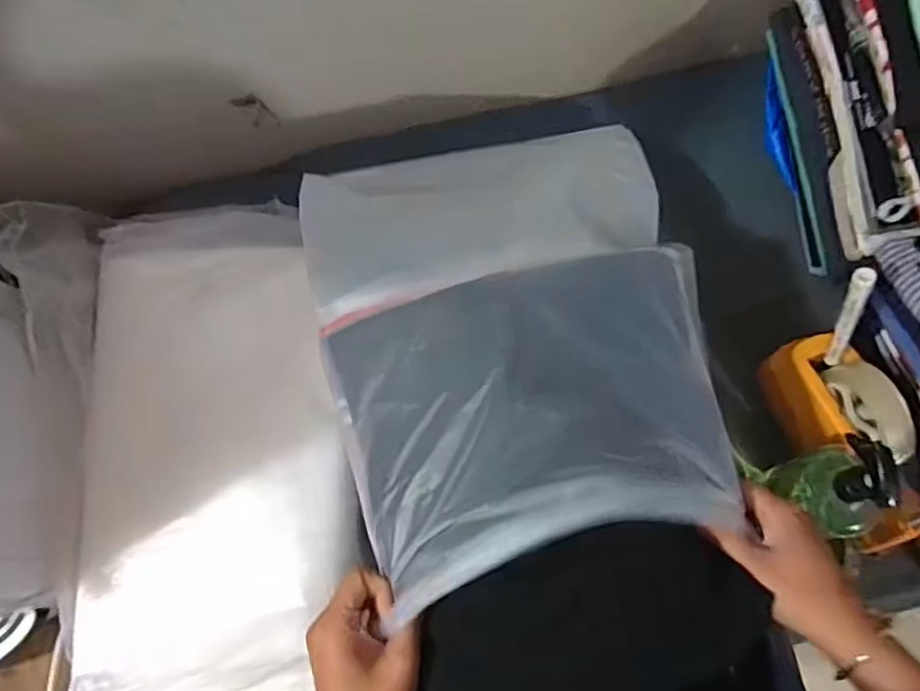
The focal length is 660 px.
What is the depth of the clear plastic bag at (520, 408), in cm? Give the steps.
Edge pixels: (308, 174), (405, 625)
Real span ≈ 33.4 cm
Span in pixels = sqrt((405 - 308)^2 + (625 - 174)^2) = 461 px
Distance = focal length * real span / span in pixels = 660 * 33.4 / 461 = 47.8 cm
